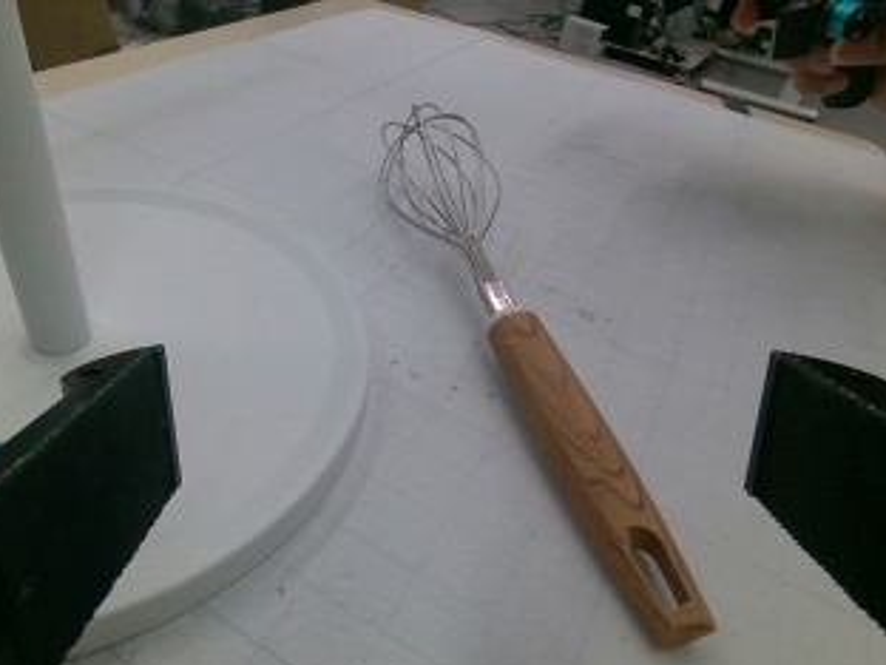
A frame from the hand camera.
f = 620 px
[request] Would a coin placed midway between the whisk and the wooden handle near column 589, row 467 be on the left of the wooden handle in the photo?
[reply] yes
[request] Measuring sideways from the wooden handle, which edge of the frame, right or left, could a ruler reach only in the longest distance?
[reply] left
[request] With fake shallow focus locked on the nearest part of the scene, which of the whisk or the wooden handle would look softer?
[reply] the whisk
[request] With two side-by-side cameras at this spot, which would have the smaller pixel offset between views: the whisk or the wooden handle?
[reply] the whisk
